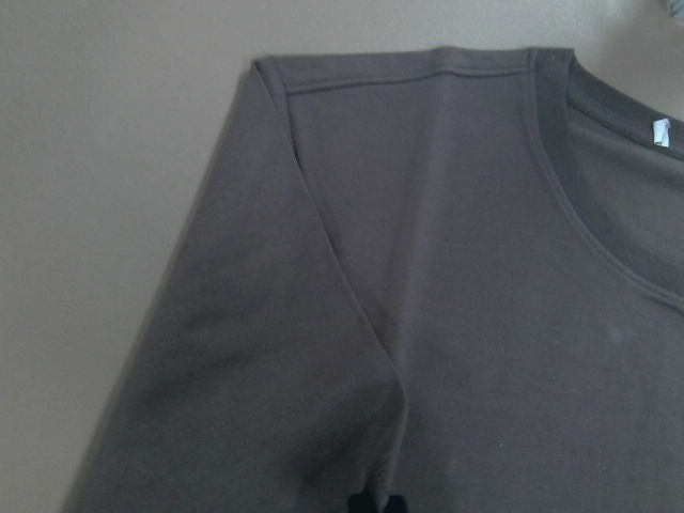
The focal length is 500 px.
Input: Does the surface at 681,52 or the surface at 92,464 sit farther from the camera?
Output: Farther: the surface at 681,52
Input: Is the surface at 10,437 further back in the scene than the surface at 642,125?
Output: No
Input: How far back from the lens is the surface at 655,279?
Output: About 0.244 meters.
